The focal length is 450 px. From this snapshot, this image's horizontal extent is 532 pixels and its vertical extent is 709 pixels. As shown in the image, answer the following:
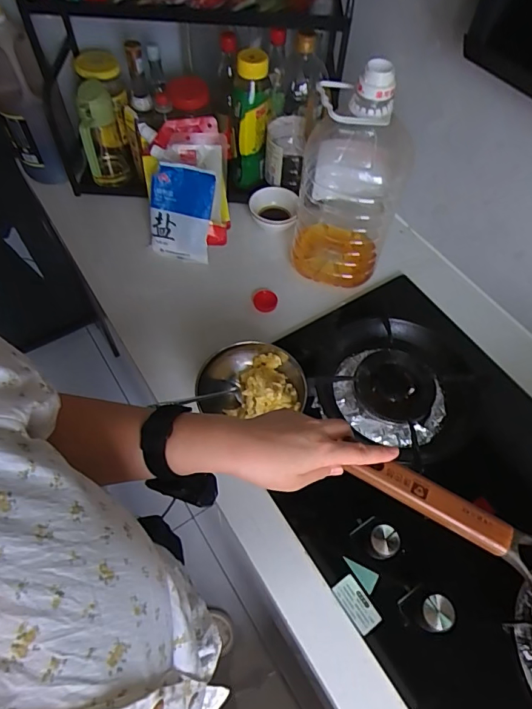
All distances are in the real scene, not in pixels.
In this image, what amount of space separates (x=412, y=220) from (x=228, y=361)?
19.57 inches

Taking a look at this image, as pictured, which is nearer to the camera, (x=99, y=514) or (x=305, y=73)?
(x=99, y=514)

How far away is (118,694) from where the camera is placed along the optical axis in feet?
0.72

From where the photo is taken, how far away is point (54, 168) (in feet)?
3.05

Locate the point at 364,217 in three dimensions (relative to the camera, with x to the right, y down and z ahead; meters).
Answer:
(0.148, -0.205, 0.675)

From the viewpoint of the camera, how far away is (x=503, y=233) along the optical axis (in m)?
0.81

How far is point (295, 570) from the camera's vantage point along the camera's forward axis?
1.888ft

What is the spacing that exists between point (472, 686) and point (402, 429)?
371 millimetres

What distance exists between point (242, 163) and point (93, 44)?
380mm

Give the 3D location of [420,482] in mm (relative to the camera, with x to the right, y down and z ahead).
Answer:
(152, 125, 440)

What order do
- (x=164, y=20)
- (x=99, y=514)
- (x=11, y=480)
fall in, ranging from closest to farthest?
(x=11, y=480) → (x=99, y=514) → (x=164, y=20)

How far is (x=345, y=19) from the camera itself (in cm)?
67.2

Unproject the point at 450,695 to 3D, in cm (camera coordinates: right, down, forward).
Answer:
(26.5, 49.0, 64.5)

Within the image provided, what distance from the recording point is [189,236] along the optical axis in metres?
0.83

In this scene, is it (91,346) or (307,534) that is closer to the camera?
(307,534)

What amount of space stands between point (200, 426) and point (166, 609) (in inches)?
6.36

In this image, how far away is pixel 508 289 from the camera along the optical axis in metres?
0.81

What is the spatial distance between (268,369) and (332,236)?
30.3 centimetres

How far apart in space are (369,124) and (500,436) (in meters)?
0.47

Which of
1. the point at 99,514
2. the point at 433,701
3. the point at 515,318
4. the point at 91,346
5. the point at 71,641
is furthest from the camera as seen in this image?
the point at 91,346

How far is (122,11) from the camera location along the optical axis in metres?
0.70

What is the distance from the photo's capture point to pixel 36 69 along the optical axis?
0.82 metres
